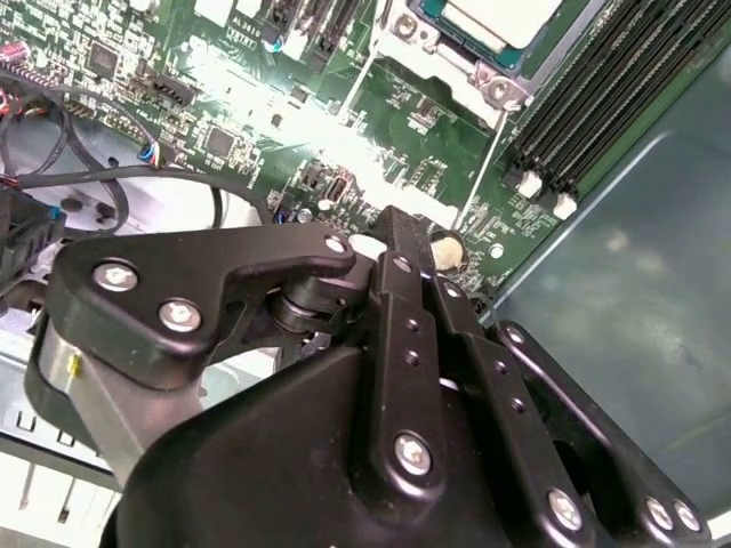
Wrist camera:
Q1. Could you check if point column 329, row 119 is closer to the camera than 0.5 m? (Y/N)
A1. Y

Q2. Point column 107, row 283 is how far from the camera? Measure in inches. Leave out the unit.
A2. 2.8

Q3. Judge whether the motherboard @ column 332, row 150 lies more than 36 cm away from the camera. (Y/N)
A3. N

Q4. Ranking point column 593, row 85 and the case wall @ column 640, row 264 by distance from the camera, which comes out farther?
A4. case wall @ column 640, row 264

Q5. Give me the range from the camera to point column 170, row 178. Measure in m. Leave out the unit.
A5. 0.241

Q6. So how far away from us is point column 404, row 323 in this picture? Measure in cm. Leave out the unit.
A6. 9.7

